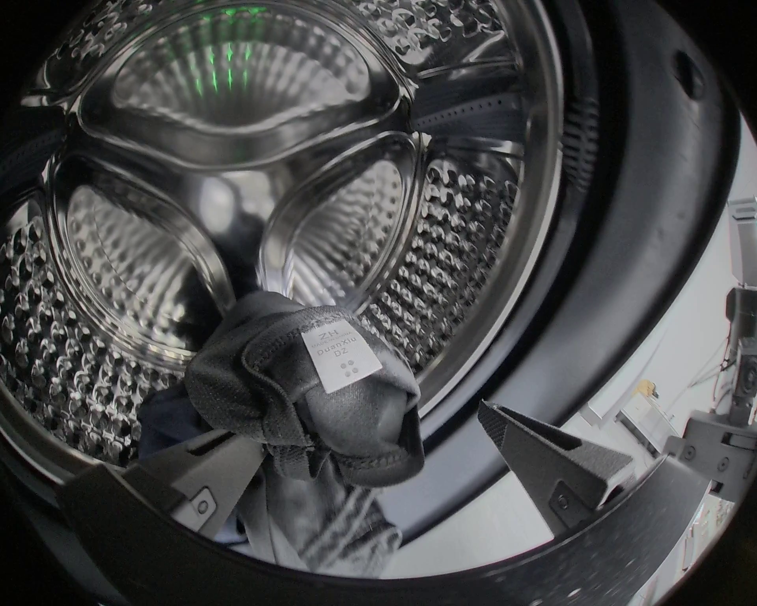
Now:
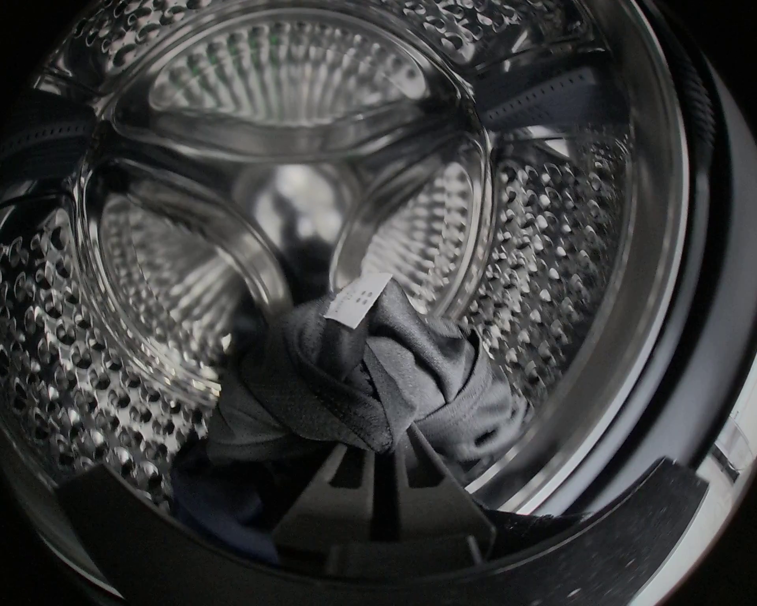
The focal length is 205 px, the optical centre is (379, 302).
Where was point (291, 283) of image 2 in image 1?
[230, 269]
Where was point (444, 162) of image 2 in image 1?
[377, 158]
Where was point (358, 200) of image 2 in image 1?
[290, 191]
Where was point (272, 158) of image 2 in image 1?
[216, 156]
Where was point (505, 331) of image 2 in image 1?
[418, 309]
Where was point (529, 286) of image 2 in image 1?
[439, 274]
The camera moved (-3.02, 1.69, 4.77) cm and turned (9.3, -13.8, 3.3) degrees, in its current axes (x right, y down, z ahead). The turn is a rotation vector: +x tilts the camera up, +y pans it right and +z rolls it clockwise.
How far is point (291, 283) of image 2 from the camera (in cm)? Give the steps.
In image 1: (230, 269)
Lens distortion: too large to triangulate
Estimated depth ≈ 16.6 cm
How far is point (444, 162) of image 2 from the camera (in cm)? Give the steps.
In image 1: (377, 158)
Lens distortion: too large to triangulate
Estimated depth ≈ 20.5 cm
